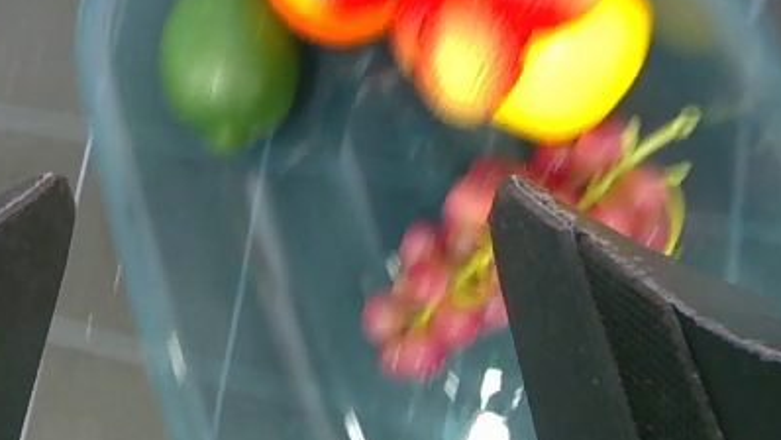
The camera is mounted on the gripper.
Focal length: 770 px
How big is the sideways gap from the hand to the teal tub at (103, 128), and which way? A rough figure will do.
=> About 80 mm to the left.
If we only count the gripper's forward direction, how far is the teal tub at (103, 128) from the fingertips? A rough figure will do.
=> Still 126 mm.
